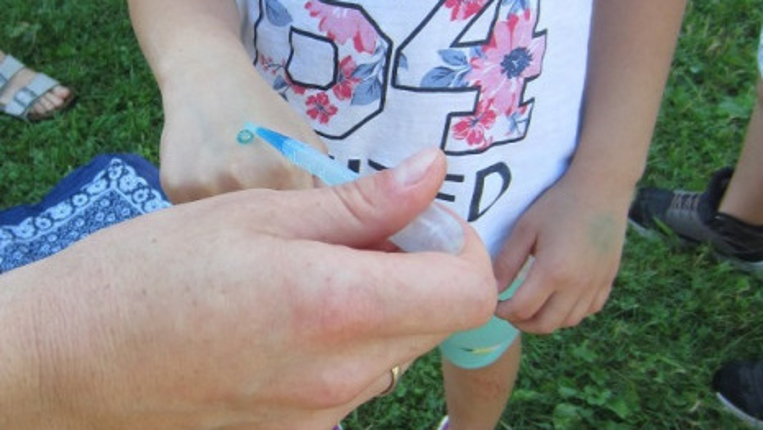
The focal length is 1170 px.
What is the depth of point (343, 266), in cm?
44.5
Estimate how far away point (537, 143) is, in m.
0.689
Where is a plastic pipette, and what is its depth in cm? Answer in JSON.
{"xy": [337, 174], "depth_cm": 52.2}
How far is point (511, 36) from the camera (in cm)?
64.3
